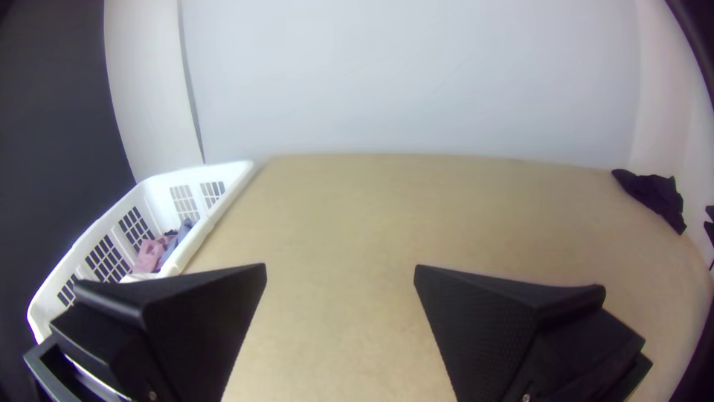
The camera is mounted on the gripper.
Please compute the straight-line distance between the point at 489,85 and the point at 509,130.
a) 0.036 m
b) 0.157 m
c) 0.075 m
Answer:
b
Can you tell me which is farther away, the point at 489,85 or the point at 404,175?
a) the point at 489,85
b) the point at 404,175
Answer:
a
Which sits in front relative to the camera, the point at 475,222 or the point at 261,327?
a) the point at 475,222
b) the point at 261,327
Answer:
b
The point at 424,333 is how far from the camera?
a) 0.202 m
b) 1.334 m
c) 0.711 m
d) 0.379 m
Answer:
a
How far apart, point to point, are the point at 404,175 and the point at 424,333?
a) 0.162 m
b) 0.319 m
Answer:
b
